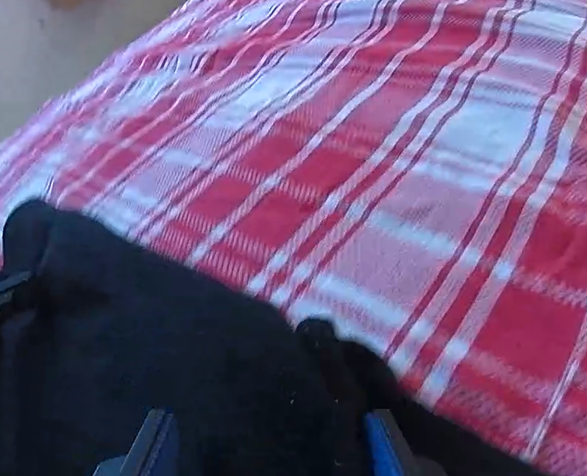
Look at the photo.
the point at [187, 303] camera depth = 18 centimetres
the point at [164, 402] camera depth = 15 centimetres
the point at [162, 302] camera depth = 18 centimetres
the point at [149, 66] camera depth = 42 centimetres
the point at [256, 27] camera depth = 38 centimetres
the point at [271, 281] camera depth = 17 centimetres
